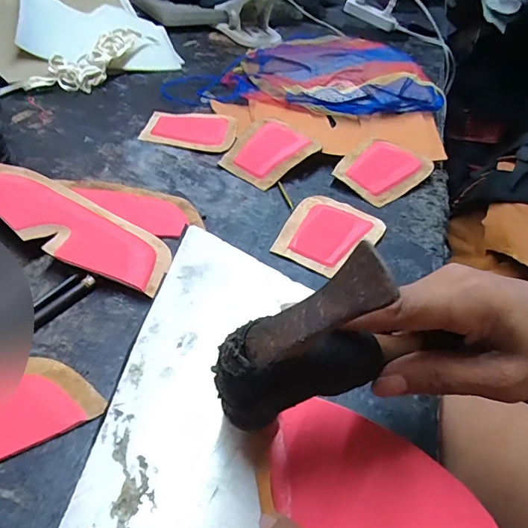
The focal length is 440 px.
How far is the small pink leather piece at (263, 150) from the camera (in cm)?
47.3
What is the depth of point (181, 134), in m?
0.504
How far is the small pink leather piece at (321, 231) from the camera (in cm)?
39.3
